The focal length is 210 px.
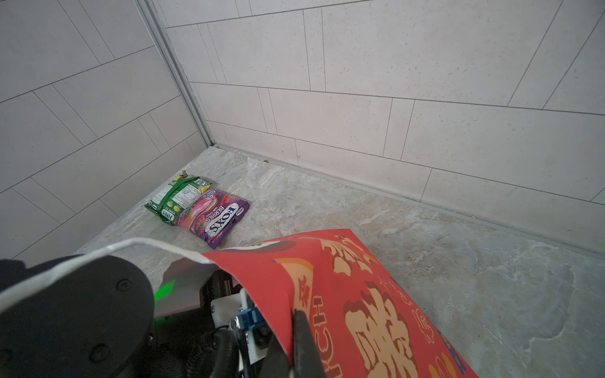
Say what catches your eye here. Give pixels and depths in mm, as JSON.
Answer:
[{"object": "green packet", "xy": [176, 199], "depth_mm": 582}, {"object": "purple packet", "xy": [213, 216], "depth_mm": 528}]

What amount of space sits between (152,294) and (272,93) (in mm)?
531

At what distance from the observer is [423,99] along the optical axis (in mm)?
369

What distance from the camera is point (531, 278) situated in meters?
0.338

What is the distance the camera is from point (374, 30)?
34.5 cm

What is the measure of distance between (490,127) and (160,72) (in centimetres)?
83.7

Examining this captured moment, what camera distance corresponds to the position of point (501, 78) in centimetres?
30.0

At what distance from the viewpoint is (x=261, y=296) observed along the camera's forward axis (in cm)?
8.6

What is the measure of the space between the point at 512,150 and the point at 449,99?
0.126 meters

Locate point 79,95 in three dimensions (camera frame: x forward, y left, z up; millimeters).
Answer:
(535, 535, 256)

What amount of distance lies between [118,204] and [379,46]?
810 mm

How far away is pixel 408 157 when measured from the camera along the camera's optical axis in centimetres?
44.7

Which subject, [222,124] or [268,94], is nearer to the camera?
[268,94]

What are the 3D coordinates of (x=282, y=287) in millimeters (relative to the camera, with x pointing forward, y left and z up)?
(98, 4, -36)

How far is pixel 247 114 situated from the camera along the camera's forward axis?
64.8 cm

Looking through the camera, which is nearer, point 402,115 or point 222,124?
point 402,115

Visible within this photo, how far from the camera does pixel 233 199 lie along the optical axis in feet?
1.811

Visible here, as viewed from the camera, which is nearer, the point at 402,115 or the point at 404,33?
the point at 404,33
